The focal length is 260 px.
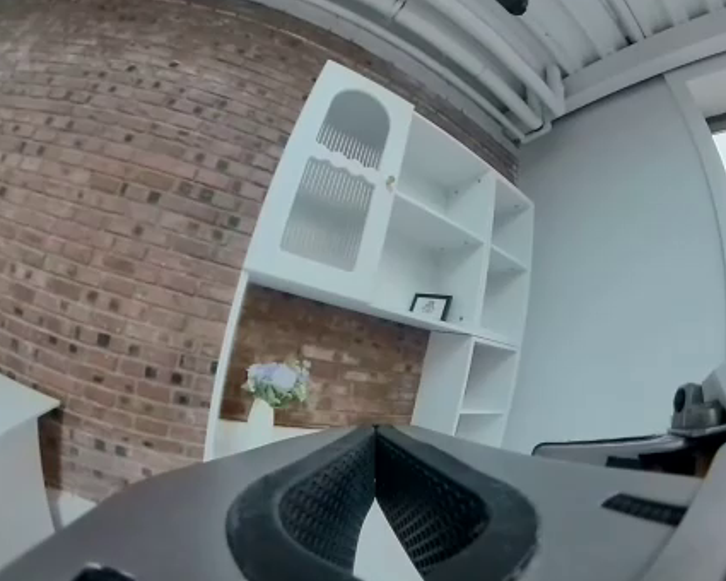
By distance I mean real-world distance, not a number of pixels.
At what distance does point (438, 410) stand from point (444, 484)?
877 mm

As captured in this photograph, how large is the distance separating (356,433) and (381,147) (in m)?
0.727

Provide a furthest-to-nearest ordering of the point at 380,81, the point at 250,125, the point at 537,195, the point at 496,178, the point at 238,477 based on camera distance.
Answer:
the point at 537,195 → the point at 380,81 → the point at 496,178 → the point at 250,125 → the point at 238,477

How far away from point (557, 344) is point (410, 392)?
2.394ft

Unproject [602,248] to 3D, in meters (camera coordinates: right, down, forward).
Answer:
(1.101, -0.201, 0.920)

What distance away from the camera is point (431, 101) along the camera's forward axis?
121.7 centimetres

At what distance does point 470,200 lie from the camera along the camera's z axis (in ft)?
3.145

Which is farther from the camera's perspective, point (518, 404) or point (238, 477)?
point (518, 404)

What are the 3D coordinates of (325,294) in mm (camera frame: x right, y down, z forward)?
(-95, 11, 644)

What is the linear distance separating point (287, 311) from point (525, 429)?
1.194 metres

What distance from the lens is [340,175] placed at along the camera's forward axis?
60.9 cm

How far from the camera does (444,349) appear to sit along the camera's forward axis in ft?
2.920

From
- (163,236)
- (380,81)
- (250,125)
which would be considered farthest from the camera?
(380,81)

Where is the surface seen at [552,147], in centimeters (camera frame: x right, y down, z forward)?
(116.7, -89.7, 126.0)

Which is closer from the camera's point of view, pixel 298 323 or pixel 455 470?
pixel 455 470

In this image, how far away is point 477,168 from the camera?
0.903 metres

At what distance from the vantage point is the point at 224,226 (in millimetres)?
777

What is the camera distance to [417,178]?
1.016 metres

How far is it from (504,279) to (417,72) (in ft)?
3.987

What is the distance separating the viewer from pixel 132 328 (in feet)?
2.096

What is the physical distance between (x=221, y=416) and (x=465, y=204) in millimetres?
1184

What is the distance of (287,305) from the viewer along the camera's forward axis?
844mm
